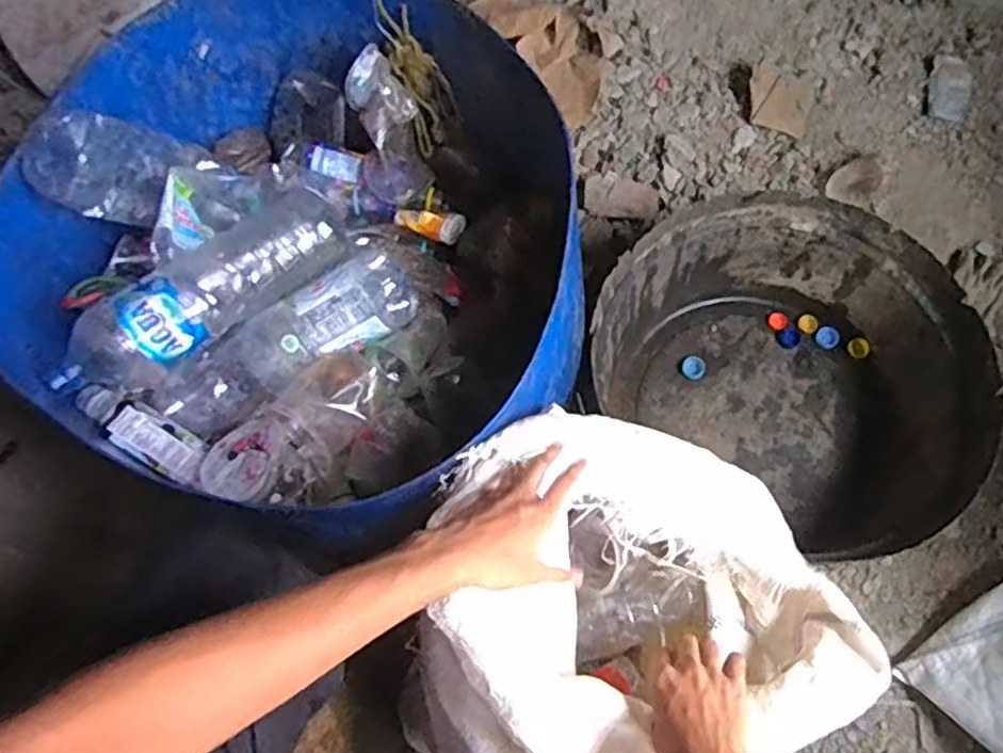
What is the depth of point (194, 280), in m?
0.70
